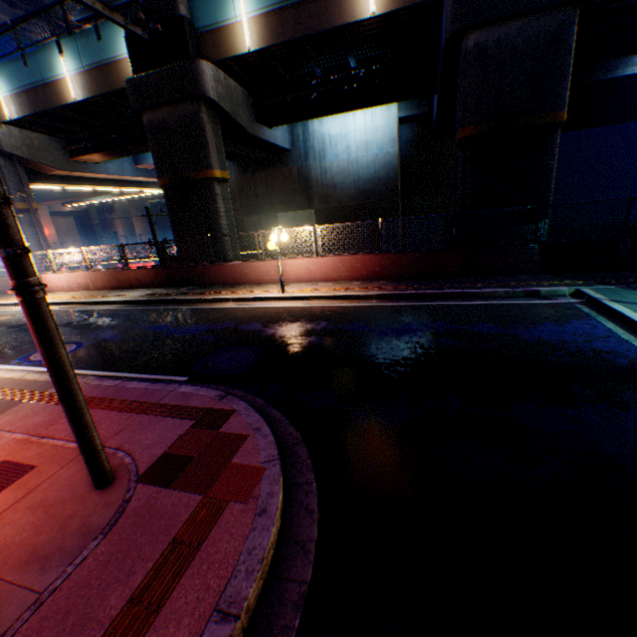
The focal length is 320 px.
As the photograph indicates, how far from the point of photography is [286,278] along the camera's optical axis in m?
13.6

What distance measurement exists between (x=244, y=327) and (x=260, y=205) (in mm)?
17674

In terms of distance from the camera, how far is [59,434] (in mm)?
4832

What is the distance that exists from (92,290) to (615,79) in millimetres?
30078

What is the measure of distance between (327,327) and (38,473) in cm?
622

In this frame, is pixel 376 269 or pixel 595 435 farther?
pixel 376 269

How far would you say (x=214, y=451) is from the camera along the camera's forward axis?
4.11 meters

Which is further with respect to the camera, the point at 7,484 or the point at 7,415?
the point at 7,415

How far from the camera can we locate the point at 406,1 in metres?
11.3

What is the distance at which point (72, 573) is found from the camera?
110 inches

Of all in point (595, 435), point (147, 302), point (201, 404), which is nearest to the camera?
point (595, 435)

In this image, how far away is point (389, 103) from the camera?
16828mm

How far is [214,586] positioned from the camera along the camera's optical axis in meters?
2.59

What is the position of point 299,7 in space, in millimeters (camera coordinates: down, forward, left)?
(-11948, 12234, 746)

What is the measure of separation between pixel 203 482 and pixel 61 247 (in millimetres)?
62592

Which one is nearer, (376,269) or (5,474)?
(5,474)

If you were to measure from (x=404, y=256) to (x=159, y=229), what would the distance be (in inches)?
2742

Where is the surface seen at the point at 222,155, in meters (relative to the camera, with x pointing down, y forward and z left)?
(-7.83, 15.33, 4.62)

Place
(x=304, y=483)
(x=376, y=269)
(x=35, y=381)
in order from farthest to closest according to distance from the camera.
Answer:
(x=376, y=269) → (x=35, y=381) → (x=304, y=483)

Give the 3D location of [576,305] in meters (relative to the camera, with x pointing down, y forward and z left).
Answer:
(-0.35, 8.33, -6.75)

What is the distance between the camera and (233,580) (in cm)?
262

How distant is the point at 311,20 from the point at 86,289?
16477 millimetres

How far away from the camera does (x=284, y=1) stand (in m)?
12.3
